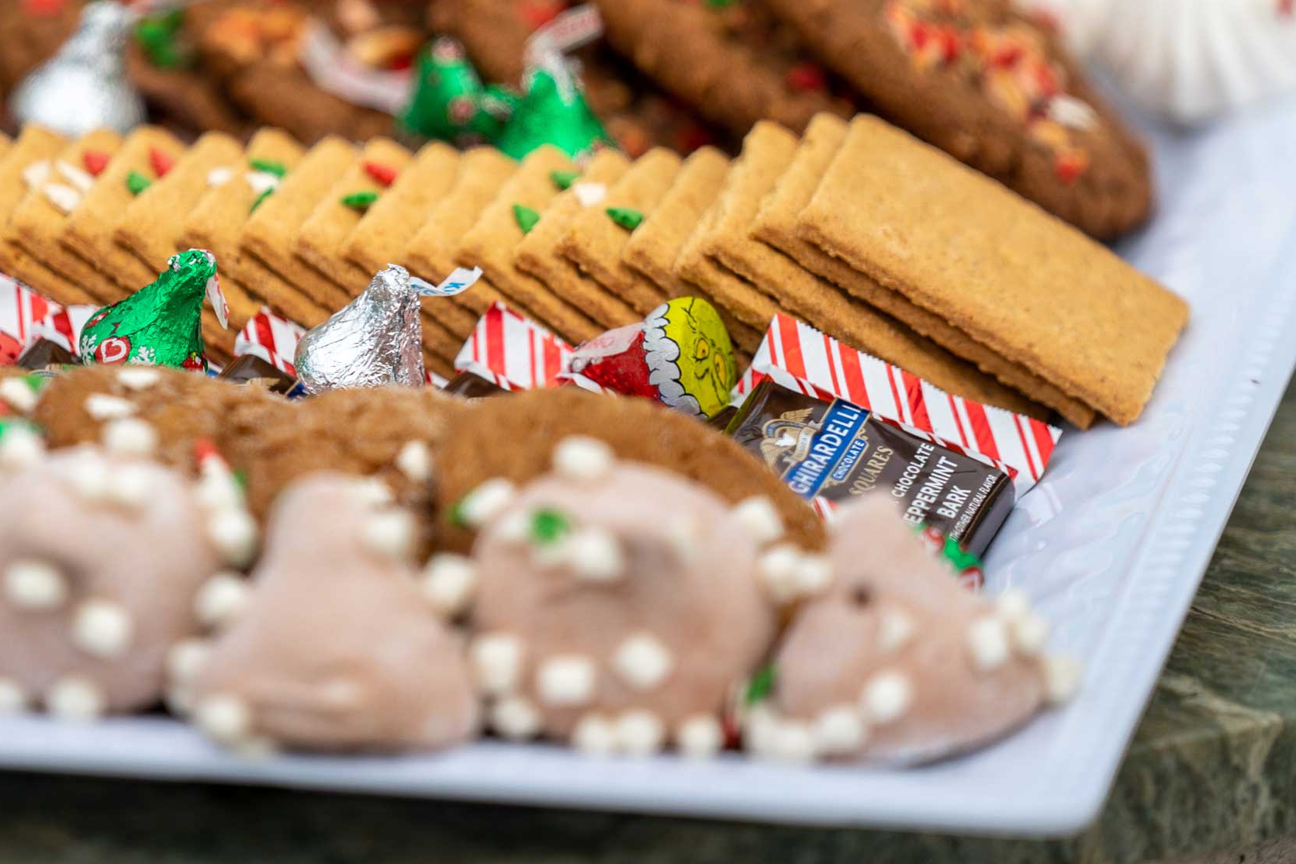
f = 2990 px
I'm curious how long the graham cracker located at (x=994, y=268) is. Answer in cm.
6.1 centimetres
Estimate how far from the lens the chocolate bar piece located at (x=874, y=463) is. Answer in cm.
43.0 centimetres
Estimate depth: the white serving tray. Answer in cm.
43.0 centimetres
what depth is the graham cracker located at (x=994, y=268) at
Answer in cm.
47.0 centimetres
